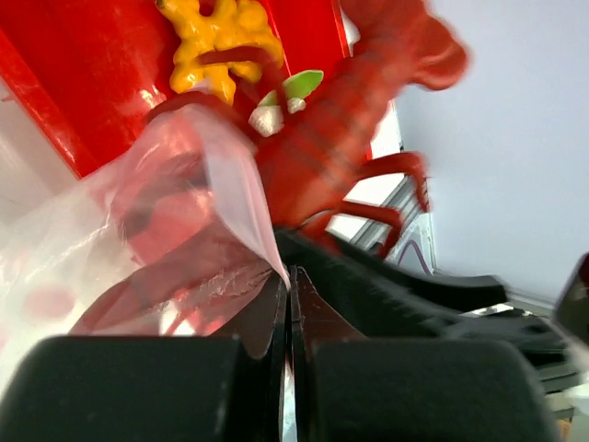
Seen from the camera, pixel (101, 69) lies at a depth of 27.3 cm.
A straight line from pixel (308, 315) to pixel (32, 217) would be 25.9 cm long.
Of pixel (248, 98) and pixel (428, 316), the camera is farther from pixel (248, 98).
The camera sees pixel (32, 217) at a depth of 25.8 cm.
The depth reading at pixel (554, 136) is 56.6 cm.
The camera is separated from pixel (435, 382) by 3.2 cm.
